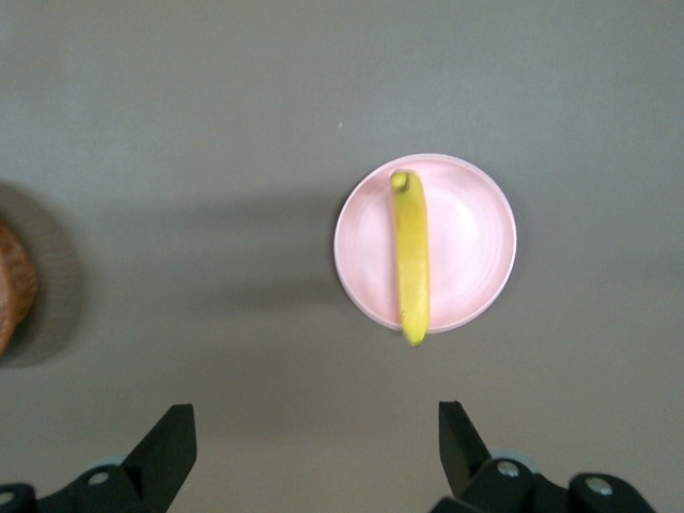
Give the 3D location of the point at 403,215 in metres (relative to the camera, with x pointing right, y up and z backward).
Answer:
(0.058, 0.043, -0.411)

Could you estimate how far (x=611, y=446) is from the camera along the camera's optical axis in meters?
0.509

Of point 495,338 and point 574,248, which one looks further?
point 495,338

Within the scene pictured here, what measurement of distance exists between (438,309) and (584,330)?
0.174 m

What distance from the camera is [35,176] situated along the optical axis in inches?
19.43

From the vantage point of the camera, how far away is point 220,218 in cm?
48.7

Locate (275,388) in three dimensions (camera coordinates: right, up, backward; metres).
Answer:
(-0.089, -0.167, -0.530)

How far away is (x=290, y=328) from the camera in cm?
51.1

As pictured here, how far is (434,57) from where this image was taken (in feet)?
1.414

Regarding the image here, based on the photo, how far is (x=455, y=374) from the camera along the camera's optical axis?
1.658 feet

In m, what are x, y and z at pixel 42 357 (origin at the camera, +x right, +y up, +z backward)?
(-0.405, -0.133, -0.548)

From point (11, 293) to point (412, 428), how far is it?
1.640 feet

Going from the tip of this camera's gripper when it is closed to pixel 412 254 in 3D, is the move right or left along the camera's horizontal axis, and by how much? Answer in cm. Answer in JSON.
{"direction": "right", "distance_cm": 8.1}

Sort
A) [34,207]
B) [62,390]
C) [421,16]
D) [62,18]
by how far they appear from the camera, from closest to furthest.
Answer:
[421,16] < [62,18] < [34,207] < [62,390]

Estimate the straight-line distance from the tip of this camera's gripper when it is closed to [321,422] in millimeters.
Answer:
402

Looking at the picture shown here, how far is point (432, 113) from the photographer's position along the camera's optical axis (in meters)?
0.444

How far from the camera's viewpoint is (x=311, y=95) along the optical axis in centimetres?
45.0

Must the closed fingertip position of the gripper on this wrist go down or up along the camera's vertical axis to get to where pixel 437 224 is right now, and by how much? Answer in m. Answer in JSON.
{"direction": "up", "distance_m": 0.097}

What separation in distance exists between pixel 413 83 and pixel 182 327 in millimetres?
399

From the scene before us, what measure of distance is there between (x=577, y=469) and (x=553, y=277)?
25.8cm

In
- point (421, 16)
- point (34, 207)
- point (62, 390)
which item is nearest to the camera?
point (421, 16)

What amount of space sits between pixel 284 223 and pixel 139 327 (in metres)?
0.237

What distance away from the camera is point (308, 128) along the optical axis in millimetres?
458

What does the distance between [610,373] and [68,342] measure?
68.4 cm

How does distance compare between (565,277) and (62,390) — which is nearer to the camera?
(565,277)

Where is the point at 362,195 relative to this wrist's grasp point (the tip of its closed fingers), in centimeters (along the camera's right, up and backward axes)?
(3.0, 12.8, -28.6)

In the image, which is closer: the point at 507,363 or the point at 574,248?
the point at 574,248
